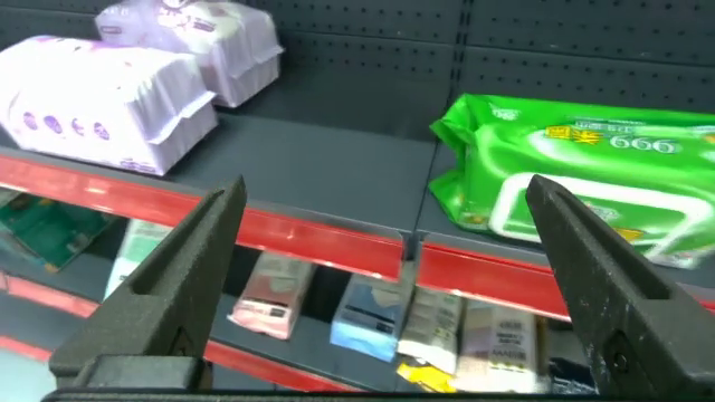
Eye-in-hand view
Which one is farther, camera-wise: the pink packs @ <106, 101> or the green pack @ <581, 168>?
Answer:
pink packs
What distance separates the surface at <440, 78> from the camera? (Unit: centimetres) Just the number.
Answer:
51.2
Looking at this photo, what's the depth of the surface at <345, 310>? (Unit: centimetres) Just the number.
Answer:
66.5
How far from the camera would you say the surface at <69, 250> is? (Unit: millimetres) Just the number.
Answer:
803
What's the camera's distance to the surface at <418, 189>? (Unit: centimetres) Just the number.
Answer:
35.4
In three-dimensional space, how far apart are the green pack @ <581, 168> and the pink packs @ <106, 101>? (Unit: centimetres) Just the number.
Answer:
37.6
